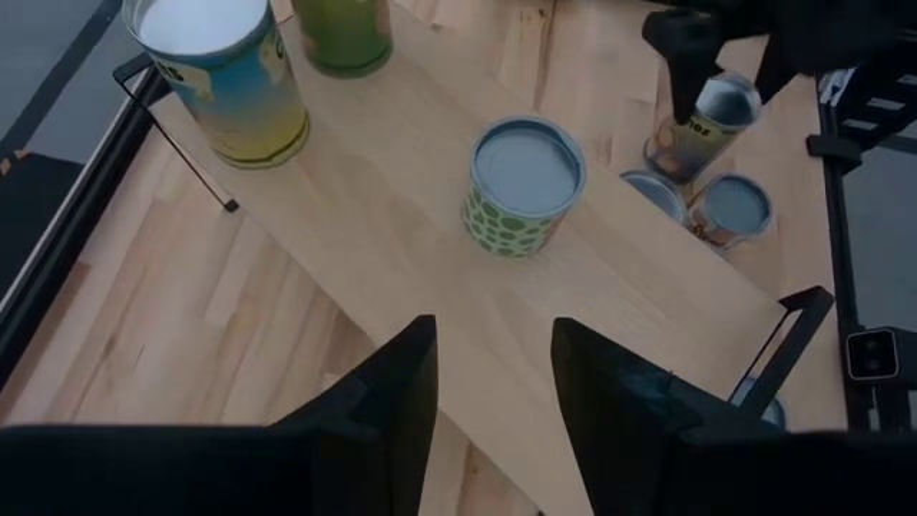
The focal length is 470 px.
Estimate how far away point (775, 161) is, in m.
0.52
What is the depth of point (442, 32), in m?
0.55
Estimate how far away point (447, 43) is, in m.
0.36
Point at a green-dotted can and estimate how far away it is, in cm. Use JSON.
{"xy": [523, 187], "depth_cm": 25.1}
